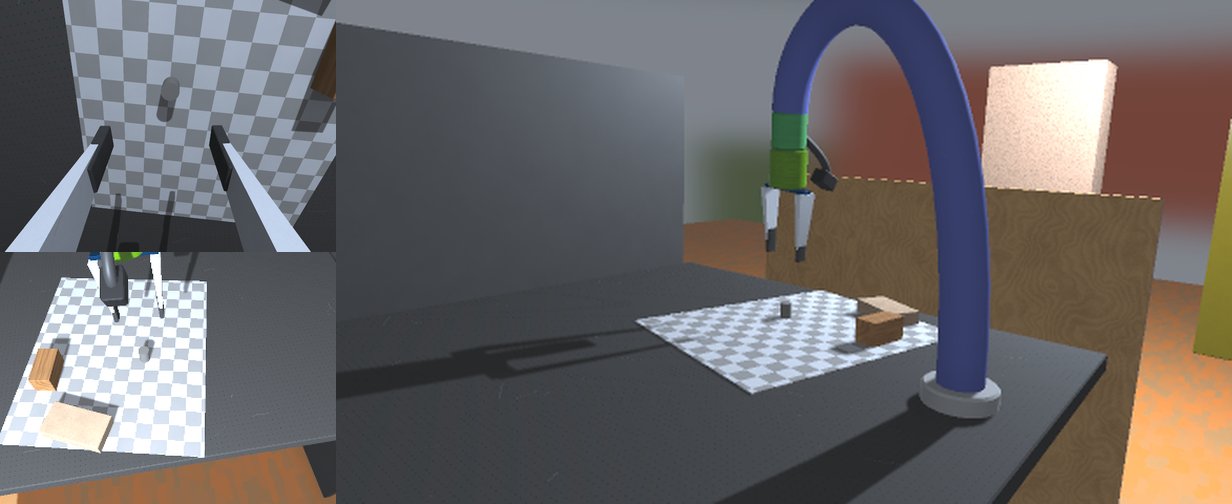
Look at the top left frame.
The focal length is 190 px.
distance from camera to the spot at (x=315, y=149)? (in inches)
Around 10.0in.
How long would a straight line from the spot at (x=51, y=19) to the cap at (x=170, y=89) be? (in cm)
Just about 14.4cm.
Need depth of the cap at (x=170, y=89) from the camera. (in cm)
20.0cm, roughly.
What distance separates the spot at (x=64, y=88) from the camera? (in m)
That's 0.236m.
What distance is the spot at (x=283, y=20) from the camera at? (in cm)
18.9cm, roughly.
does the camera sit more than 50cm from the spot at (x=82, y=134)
no
